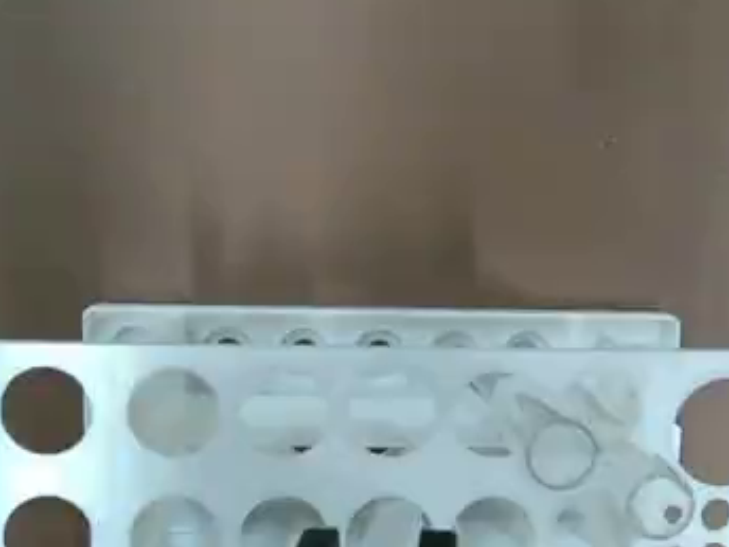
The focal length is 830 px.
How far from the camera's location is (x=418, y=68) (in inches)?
11.76

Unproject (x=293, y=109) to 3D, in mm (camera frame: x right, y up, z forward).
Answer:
(-25, 58, 299)

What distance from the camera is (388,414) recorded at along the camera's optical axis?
209 mm

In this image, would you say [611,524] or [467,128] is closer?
[611,524]

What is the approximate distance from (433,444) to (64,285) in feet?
0.529

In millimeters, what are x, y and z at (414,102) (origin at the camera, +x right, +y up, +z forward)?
(18, 61, 300)

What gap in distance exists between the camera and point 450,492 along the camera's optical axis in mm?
207

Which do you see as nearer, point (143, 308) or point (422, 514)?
point (422, 514)

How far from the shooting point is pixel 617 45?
0.299m

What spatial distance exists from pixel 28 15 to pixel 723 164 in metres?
0.256

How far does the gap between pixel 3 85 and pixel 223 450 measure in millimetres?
166

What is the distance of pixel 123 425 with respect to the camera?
21.1 centimetres

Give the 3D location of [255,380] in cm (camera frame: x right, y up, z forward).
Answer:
(-2.7, -2.7, 21.0)

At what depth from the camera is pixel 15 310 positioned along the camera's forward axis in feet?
0.995

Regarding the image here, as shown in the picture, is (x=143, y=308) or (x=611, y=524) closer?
(x=611, y=524)

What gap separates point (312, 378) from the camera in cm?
20.9

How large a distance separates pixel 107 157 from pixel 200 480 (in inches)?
5.40

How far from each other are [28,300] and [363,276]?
0.120 meters

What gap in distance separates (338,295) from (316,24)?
9.7cm

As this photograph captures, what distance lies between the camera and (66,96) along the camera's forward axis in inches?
11.73

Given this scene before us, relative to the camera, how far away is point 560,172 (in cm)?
30.2
